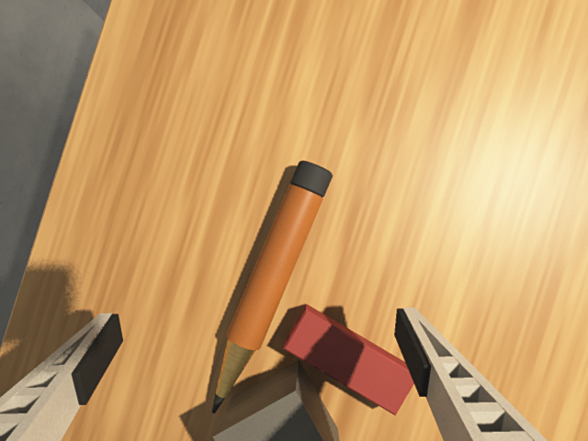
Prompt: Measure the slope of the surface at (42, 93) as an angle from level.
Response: 90°

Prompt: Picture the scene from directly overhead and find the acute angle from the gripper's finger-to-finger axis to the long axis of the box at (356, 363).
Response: 31°

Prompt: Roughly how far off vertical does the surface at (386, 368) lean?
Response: 90°

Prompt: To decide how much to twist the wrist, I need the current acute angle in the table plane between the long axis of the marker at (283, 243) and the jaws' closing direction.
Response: 66°

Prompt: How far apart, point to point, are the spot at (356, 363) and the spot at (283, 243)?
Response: 6.0 centimetres

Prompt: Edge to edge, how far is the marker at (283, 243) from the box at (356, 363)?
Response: 0.9 centimetres

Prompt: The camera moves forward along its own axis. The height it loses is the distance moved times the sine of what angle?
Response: 87°

